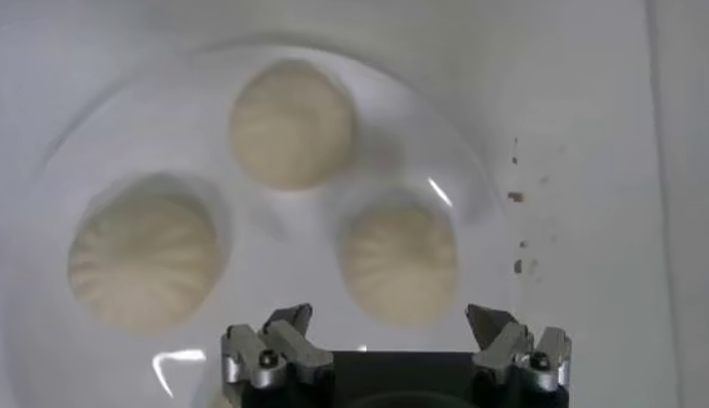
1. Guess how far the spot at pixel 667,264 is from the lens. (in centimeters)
Approximately 34.6 centimeters
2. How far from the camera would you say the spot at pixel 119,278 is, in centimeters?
Approximately 22.3 centimeters
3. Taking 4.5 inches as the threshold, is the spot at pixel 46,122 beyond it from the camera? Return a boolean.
True
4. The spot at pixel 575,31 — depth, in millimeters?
Approximately 348 millimeters
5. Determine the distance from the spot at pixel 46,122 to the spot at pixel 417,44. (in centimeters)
Approximately 25.9 centimeters
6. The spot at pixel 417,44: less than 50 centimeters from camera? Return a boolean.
True
